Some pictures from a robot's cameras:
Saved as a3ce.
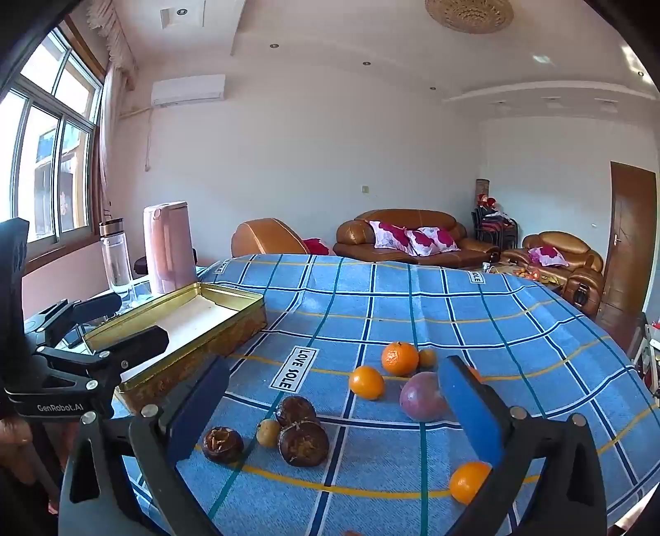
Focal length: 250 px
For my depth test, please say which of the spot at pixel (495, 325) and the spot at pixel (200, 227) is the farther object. the spot at pixel (200, 227)
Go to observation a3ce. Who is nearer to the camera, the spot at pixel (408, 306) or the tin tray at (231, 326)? the tin tray at (231, 326)
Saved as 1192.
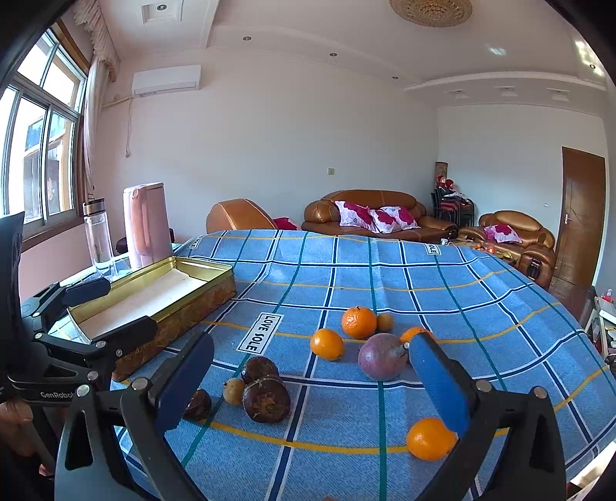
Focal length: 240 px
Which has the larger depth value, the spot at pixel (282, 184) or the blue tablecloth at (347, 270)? the spot at pixel (282, 184)
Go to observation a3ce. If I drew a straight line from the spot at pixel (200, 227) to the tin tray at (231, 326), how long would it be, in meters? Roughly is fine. 2.4 m
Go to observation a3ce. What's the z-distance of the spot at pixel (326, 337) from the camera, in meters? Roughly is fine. 0.4 m
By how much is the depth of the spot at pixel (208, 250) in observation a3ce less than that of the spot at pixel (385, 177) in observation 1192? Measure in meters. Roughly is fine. 1.0 m
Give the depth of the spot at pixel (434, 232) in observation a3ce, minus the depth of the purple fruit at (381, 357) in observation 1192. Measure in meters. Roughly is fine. 2.7 m
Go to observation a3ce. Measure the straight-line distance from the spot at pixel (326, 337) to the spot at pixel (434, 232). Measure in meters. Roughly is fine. 2.9 m
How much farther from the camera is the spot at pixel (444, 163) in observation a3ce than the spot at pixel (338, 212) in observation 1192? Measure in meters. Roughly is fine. 0.7 m
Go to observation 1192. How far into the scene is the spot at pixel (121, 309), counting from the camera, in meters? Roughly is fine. 0.3 m
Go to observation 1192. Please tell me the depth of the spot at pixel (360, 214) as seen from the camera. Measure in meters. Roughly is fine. 2.6 m
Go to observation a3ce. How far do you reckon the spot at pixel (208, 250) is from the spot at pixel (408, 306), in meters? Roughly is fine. 2.5 m
